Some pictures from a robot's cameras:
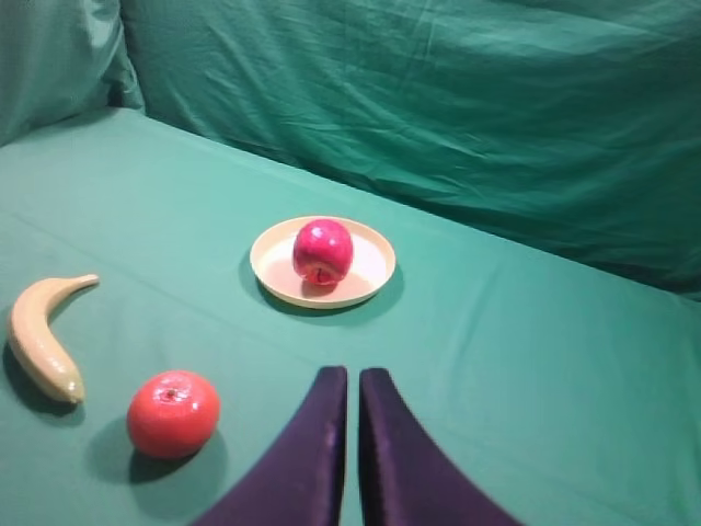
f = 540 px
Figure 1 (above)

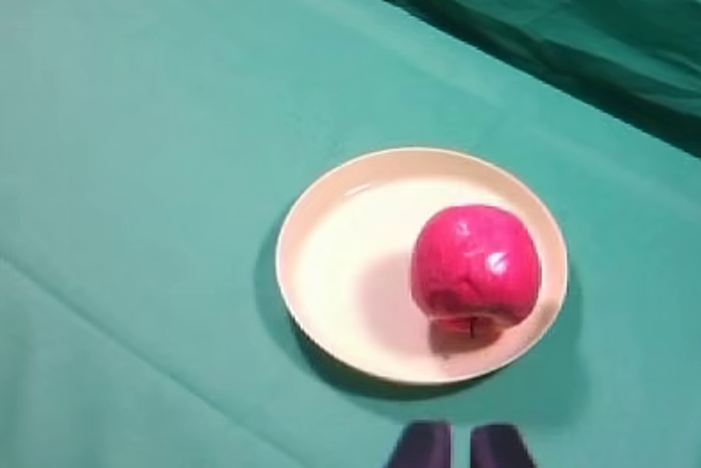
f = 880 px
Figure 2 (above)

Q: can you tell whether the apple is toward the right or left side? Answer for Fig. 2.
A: Right.
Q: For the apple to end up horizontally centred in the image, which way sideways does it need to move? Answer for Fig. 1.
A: Right.
